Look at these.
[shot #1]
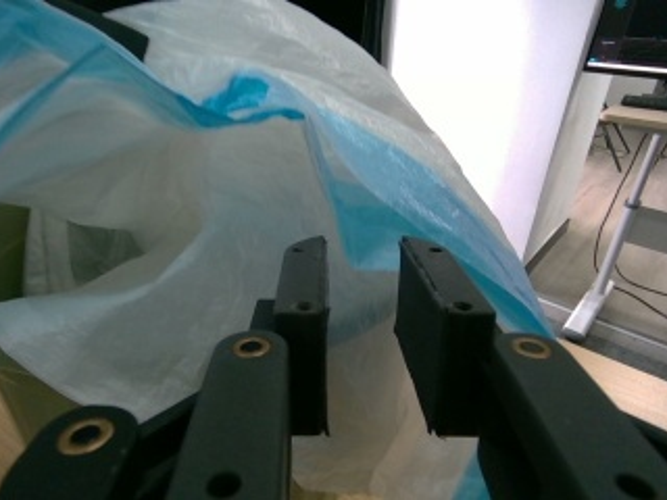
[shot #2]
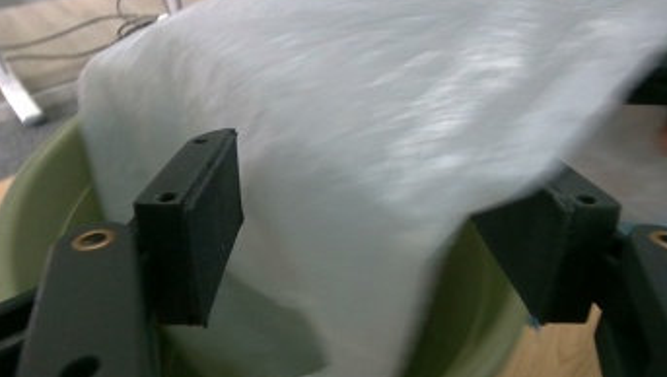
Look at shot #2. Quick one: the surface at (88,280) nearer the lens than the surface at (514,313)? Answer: Yes.
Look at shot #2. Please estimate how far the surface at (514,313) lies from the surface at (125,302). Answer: It comes to 130 millimeters.
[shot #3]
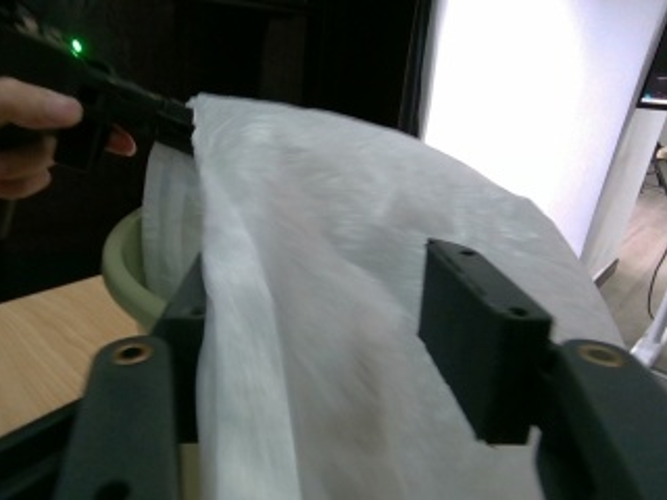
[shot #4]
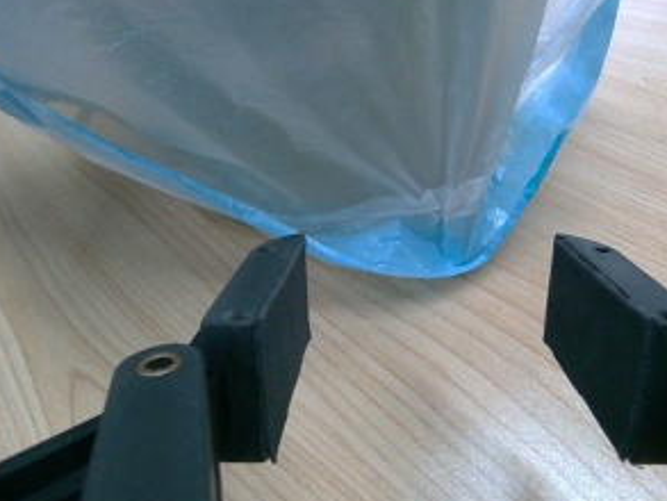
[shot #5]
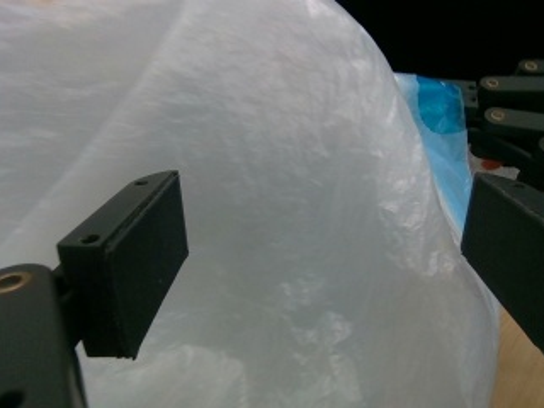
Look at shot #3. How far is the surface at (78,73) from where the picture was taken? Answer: Roughly 215 millimeters.
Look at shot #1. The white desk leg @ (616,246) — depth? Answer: 1655 millimeters, roughly.
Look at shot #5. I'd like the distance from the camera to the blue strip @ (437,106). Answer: Approximately 148 millimeters.
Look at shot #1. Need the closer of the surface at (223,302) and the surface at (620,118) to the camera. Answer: Closer: the surface at (223,302)
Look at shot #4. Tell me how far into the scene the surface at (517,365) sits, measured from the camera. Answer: 152 millimeters.
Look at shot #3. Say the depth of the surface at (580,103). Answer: Roughly 1583 millimeters.
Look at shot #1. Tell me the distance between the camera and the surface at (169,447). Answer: I'd estimate 60 millimeters.
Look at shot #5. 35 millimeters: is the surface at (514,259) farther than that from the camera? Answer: Yes.
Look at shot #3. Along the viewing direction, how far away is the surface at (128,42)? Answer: 1164 millimeters or so.
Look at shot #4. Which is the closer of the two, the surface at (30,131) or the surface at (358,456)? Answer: I'd say the surface at (358,456).
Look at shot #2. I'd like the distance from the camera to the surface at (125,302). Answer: Depth: 62 millimeters.
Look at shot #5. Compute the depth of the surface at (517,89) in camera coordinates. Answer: Close to 140 millimeters.
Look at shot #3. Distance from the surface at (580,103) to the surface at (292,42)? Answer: Close to 993 millimeters.
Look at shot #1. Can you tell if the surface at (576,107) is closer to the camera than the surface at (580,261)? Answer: Yes.
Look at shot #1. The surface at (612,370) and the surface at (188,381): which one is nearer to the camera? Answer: The surface at (188,381), by the look of it.
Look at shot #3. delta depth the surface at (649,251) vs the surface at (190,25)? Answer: About 1355 millimeters.
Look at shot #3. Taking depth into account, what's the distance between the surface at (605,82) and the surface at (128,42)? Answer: The distance is about 1468 millimeters.
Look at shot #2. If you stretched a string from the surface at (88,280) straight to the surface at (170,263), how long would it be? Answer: I'd say 16 millimeters.
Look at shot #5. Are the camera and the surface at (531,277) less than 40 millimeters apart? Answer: No.
